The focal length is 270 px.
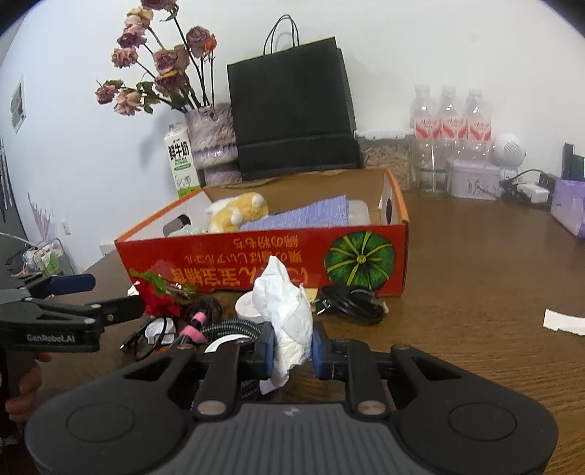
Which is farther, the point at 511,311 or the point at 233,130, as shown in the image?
the point at 233,130

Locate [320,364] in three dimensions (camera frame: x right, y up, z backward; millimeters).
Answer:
(10, -36, -92)

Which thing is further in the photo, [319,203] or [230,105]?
[230,105]

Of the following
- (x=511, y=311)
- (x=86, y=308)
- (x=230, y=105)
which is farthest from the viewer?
(x=230, y=105)

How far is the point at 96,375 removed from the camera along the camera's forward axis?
0.192 metres

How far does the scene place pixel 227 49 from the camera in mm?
534

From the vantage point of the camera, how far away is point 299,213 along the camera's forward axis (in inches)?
12.63

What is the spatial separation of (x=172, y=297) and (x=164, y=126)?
72.5 cm

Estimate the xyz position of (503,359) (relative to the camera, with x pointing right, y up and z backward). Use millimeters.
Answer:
(153, -70, -144)

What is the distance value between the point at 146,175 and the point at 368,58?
792 millimetres

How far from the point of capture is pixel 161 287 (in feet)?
0.756

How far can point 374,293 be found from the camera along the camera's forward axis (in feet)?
0.743

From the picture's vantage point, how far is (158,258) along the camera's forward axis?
0.909 ft

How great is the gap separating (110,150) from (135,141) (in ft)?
0.552

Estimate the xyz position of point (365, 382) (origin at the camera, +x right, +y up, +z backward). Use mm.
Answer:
(19, -32, -67)

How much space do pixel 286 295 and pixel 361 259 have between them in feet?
0.326

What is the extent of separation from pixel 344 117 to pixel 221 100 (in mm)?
368

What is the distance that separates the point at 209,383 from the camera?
0.066 m

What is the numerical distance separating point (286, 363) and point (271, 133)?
518 millimetres

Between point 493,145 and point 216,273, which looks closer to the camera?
point 216,273

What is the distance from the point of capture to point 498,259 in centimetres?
24.9

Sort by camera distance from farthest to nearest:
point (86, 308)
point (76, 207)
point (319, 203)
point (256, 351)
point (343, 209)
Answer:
point (76, 207) → point (319, 203) → point (343, 209) → point (86, 308) → point (256, 351)

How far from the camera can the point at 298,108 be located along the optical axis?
482mm
